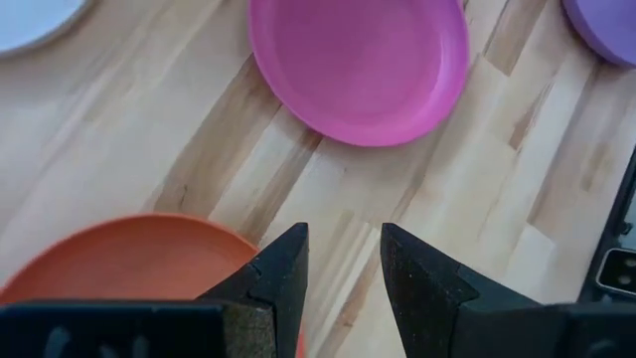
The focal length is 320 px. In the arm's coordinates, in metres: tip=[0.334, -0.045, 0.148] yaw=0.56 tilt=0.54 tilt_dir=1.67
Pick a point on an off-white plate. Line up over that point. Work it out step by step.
Off-white plate: pixel (34, 19)
Where the gripper would land: (283, 229)
Error right in the image ~ -0.181 m
Error up in the image ~ 0.150 m
Image right, in the arm's axes = (cos(yaw), sin(yaw)) = (cos(0.56), sin(0.56)) = (0.847, 0.531)
Image up, in the arm's axes = (-sin(yaw), cos(yaw)) = (-0.531, 0.847)
Move = error right * image right + error up * image up = -0.181 * (0.847, 0.531) + 0.150 * (-0.531, 0.847) = (-0.233, 0.031) m
Target = tip + move = (0.334, -0.045) + (-0.233, 0.031) = (0.101, -0.014) m
Distance to move = sqrt((-0.233)**2 + 0.031**2) = 0.235 m
Lined up before the move (within 0.02 m)? 0.235 >= 0.02, so no
